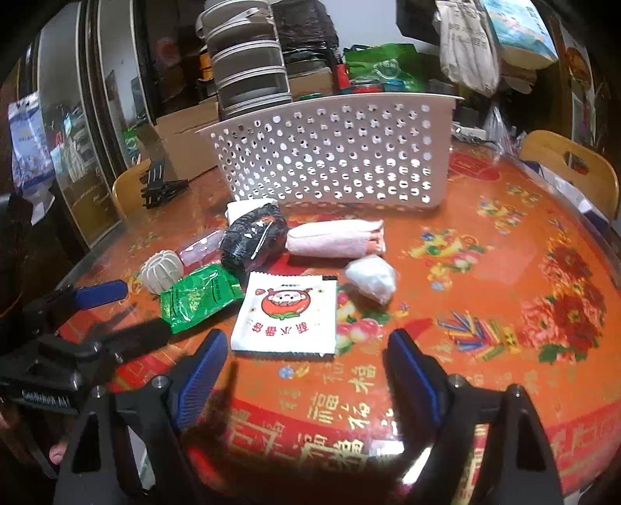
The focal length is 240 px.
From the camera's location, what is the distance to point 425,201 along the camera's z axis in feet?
0.700

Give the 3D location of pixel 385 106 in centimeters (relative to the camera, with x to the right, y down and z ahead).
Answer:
(6.5, -13.4, 15.9)

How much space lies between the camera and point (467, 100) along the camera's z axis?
71.0cm

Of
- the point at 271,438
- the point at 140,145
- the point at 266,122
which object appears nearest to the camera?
the point at 271,438

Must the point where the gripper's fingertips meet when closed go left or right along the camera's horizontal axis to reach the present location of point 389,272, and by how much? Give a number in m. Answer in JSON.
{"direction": "right", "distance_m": 0.048}

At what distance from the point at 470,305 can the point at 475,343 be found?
3.1 centimetres

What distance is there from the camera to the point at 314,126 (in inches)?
7.62

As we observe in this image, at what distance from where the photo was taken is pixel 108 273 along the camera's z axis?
0.270 metres

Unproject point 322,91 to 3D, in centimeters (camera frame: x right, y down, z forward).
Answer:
(6.9, -80.0, 87.8)

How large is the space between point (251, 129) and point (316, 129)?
72 mm

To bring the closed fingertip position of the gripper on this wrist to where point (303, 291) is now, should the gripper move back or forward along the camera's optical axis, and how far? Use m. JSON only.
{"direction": "forward", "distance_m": 0.034}

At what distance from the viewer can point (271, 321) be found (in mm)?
144

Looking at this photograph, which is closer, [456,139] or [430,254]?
[430,254]

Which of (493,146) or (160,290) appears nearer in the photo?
(160,290)

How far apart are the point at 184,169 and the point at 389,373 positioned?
63.6cm

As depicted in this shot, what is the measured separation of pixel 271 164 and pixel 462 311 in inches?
8.96

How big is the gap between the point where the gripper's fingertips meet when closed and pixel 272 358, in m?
0.030

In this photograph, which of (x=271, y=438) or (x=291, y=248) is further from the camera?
(x=291, y=248)

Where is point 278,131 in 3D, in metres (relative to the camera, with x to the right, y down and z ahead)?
(-0.029, -0.133, 0.208)

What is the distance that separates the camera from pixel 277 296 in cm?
16.0

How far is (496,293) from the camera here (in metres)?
0.133

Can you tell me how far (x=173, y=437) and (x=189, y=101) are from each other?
1.496 metres

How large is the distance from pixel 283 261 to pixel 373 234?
0.081 metres

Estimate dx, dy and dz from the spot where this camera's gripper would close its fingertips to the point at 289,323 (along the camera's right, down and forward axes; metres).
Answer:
(-0.012, -0.002, 0.012)

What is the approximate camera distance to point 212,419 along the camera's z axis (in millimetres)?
108

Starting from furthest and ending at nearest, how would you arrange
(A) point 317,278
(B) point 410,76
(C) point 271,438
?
(B) point 410,76
(A) point 317,278
(C) point 271,438

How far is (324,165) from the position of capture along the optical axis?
22.4 cm
